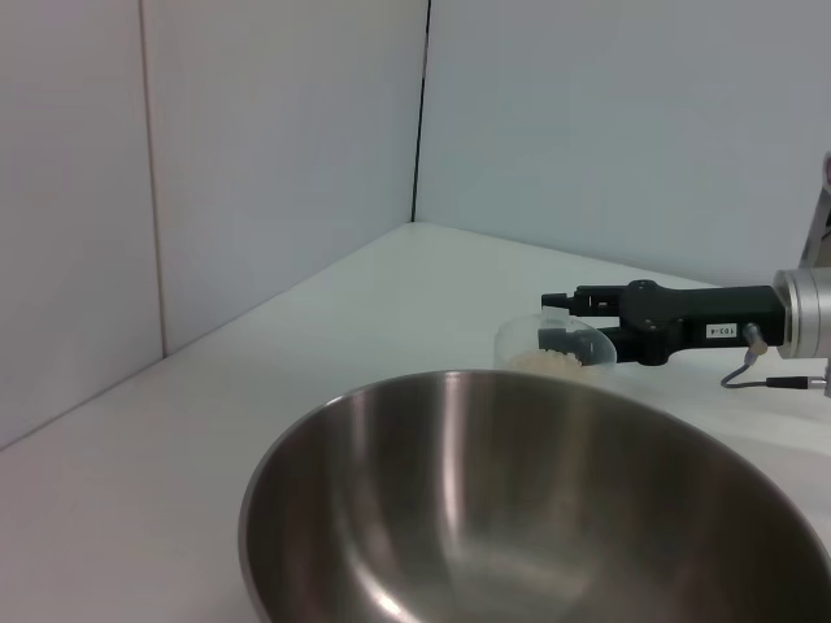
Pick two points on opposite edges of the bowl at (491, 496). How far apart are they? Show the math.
True span ≈ 21.6 cm
Edge pixels: (246, 497), (783, 497)
Apparent span = 783 - 246 = 537 px
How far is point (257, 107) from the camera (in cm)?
59.6
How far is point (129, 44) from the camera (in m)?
0.474
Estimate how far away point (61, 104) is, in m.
0.441
